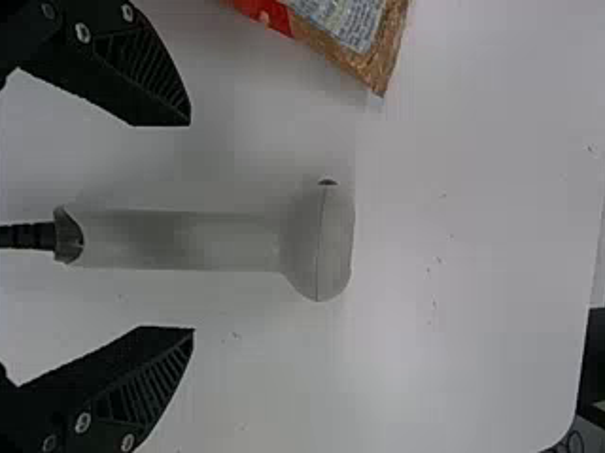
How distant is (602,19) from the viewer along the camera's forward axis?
14.17 inches

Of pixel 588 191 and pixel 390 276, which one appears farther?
pixel 588 191

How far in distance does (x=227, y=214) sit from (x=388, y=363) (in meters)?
0.175

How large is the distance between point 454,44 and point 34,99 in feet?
0.903

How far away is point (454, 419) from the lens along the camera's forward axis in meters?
0.358

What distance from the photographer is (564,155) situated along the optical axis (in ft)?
1.202

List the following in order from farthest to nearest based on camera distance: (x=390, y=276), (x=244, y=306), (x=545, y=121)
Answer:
(x=545, y=121), (x=390, y=276), (x=244, y=306)

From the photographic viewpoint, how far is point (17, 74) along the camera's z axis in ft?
0.692

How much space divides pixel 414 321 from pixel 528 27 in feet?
0.872

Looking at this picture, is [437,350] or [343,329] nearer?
[343,329]

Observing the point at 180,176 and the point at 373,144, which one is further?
the point at 373,144

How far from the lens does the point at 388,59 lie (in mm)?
259

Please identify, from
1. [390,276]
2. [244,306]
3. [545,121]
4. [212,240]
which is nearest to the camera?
[212,240]

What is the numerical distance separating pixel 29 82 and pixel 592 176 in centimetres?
45.9

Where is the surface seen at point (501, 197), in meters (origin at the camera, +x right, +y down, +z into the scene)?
(0.174, -0.026, 0.343)

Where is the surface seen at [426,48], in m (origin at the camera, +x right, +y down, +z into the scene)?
(0.092, -0.132, 0.295)

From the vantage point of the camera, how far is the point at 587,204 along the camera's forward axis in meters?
0.388

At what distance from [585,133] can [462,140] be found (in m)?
0.157

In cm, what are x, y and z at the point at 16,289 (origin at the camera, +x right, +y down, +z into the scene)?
(-14.6, 3.3, 22.4)

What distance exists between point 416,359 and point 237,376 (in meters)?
0.149

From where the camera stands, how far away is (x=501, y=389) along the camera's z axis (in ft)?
1.239

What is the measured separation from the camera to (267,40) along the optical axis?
0.828 feet

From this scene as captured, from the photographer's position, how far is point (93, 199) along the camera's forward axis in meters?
0.231
